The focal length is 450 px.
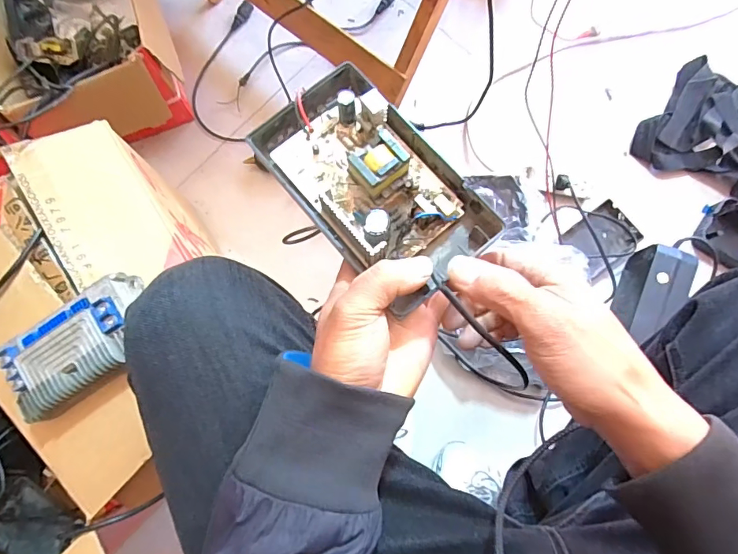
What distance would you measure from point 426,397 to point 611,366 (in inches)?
21.35

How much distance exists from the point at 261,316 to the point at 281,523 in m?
0.133

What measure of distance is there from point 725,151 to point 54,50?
1194 millimetres

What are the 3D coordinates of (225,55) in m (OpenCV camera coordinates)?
(-0.275, -0.425, 0.872)

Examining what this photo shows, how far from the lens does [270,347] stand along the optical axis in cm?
31.7

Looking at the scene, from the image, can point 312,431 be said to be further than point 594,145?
No

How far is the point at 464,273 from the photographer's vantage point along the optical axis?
269mm

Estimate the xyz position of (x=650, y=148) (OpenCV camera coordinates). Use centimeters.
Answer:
(49.7, -22.6, 80.3)

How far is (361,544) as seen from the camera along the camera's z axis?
0.865 ft

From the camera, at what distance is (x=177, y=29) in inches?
35.75

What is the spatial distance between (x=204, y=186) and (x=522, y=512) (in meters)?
0.719

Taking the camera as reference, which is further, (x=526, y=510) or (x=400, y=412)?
(x=526, y=510)

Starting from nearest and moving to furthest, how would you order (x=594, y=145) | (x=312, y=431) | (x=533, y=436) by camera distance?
(x=312, y=431) < (x=533, y=436) < (x=594, y=145)

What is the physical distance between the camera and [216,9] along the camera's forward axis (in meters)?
0.896

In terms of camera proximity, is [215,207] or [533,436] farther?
[215,207]

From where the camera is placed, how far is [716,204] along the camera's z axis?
791 millimetres

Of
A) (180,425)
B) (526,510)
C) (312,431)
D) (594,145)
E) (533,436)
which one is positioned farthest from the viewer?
(594,145)

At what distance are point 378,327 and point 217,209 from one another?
642 millimetres

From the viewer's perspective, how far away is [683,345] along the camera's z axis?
40.1cm

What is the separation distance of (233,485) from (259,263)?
59.8 centimetres

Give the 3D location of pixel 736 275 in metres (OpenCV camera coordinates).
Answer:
(0.332, -0.002, 0.411)

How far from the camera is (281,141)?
33.5 cm

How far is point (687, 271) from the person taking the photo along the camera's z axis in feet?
2.289
